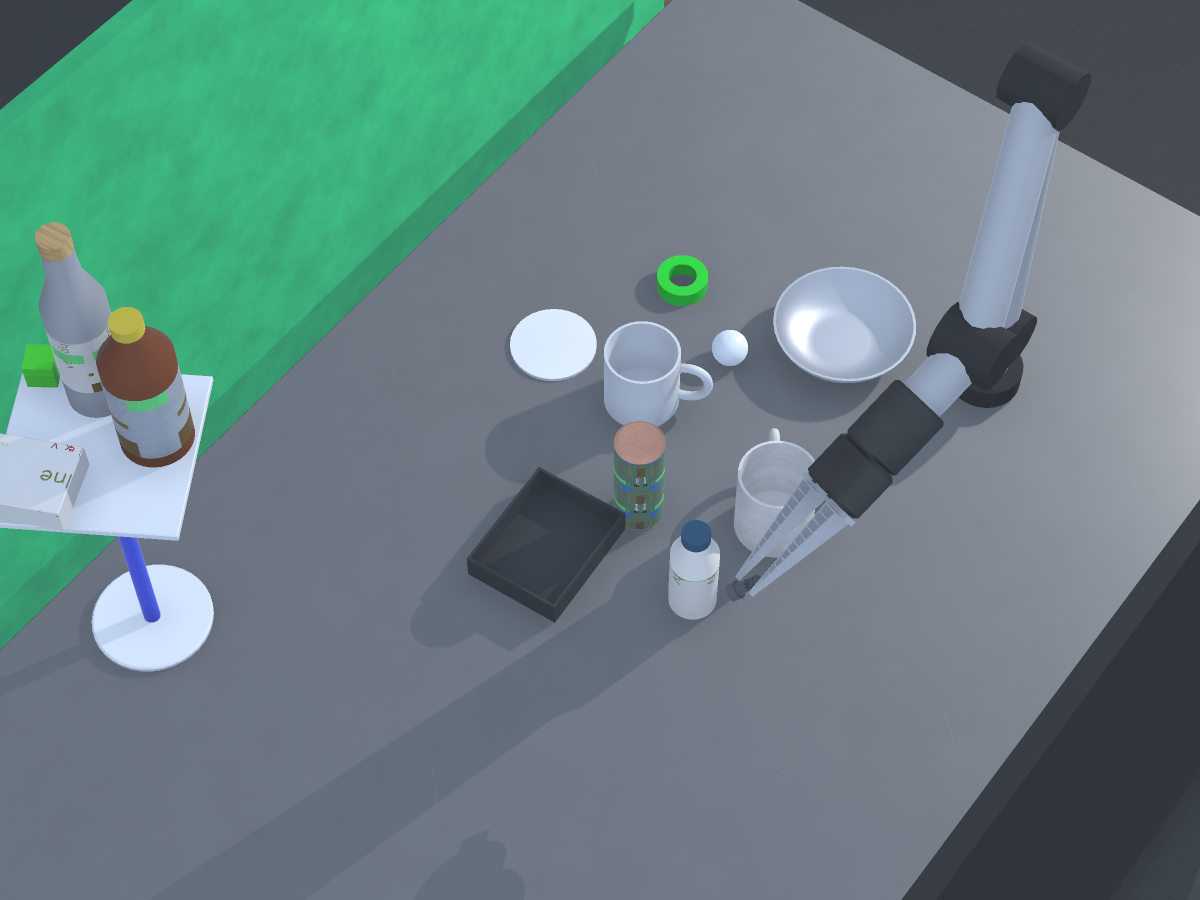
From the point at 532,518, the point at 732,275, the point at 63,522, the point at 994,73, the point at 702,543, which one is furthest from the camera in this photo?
the point at 994,73

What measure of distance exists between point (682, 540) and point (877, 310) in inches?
17.72

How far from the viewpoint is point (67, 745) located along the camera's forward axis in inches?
93.74

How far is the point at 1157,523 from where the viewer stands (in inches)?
99.38

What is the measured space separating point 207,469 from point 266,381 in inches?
10.01

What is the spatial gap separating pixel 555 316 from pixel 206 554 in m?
0.477

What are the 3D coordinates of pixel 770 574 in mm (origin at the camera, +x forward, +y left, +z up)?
(2248, -161, -117)

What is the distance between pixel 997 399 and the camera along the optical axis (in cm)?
259.1

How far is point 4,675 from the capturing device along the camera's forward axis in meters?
2.425

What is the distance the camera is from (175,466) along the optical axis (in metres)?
2.185

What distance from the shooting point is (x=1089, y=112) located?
3.880 meters

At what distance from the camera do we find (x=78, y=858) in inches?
91.07

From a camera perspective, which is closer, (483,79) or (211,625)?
(211,625)

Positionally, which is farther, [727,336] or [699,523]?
[727,336]

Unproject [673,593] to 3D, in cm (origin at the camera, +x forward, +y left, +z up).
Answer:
(243.7, -7.5, -14.7)

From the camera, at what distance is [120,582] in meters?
2.477

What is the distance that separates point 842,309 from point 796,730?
53.0 centimetres
